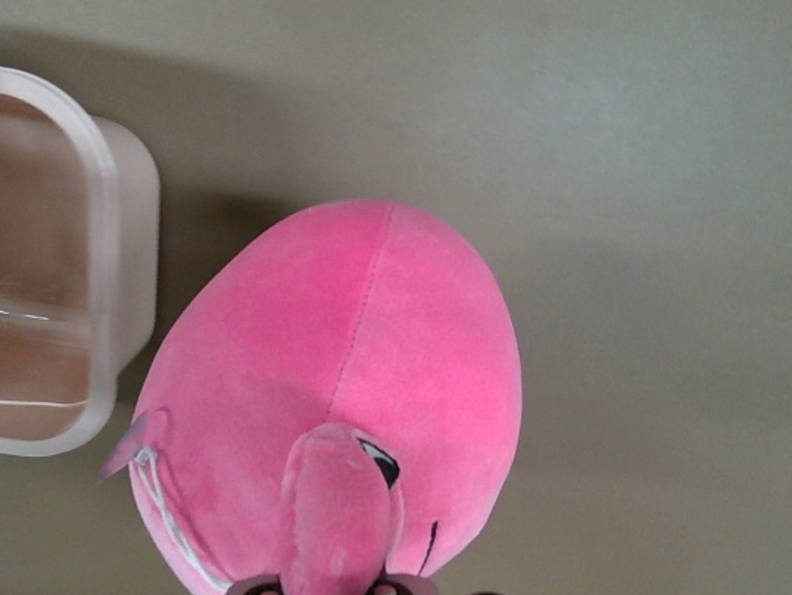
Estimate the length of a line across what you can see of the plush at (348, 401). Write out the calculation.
Real span ≈ 14.2 cm
Edges: (187, 588), (478, 252)
Span in pixels = √((478 − 187)² + (588 − 252)²) = 444 px
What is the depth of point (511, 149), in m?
0.436
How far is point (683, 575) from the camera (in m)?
0.553
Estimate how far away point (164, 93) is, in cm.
43.3
